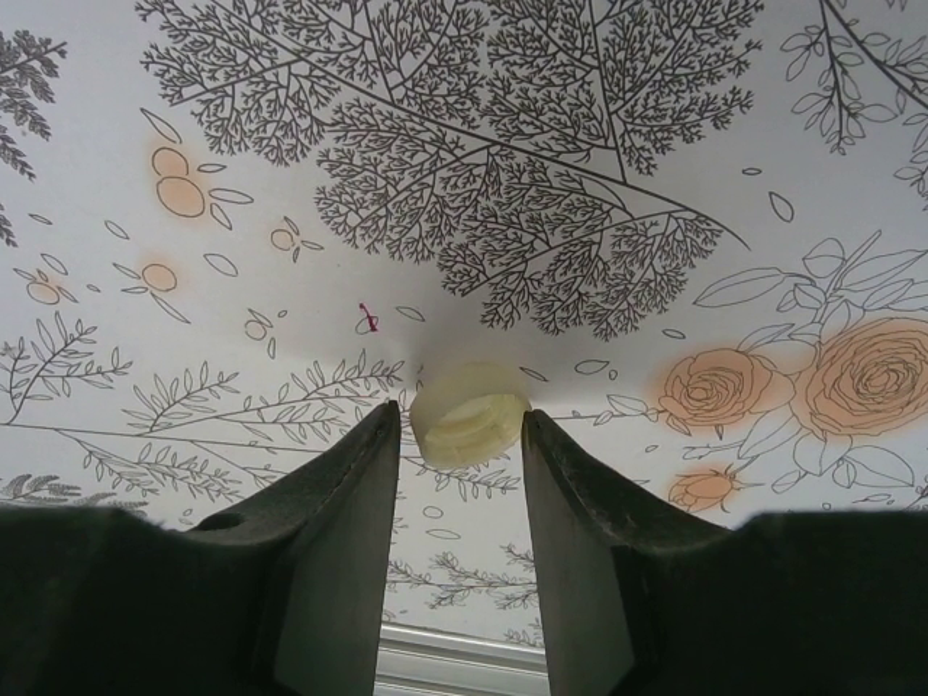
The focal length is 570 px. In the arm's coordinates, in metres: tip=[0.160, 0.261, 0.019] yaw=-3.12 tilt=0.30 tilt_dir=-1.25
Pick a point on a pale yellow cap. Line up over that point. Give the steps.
Pale yellow cap: at (467, 413)
Going straight down, the gripper lands at: (461, 410)
Error right in the image ≈ 0.002 m
Error up in the image ≈ -0.001 m
Image right, in the arm's axes = (cos(yaw), sin(yaw)) = (cos(-3.12), sin(-3.12)) = (-1.000, -0.022)
Image up, in the arm's axes = (-sin(yaw), cos(yaw)) = (0.022, -1.000)
Move = error right × image right + error up × image up = 0.002 × (-1.000, -0.022) + (-0.001) × (0.022, -1.000) = (-0.002, 0.001) m
New position = tip + move = (0.160, 0.261) + (-0.002, 0.001) = (0.158, 0.262) m
Distance to move = √((-0.002)² + 0.001²) = 0.002 m
Already lined up (within 0.02 m)? 0.002 < 0.02, so yes
